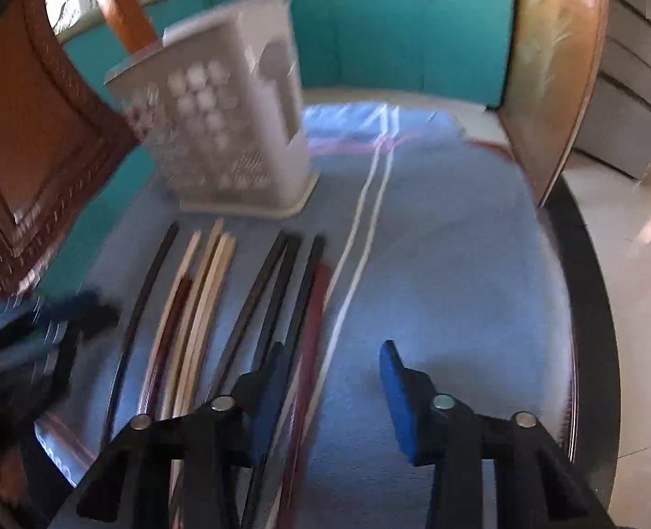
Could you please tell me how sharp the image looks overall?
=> Slightly soft and blurry.
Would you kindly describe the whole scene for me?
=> A light-coloured plastic container with holes stands on a table or seat covered with blue-grey fabric, and several dark, reddish and pale sticks lie in front of it. Black gripper parts, one with a blue tip, reach in from the bottom of the view. Carved brown wood, a teal surface and a pale tiled floor can be seen around the edges.
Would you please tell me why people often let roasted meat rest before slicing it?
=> Resting helps the meat keep more of its juices when it is cut.
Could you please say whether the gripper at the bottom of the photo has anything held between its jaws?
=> No, the gripper's jaws look open, with nothing held between them.
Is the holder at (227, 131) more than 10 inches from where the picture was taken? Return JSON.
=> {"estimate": false}
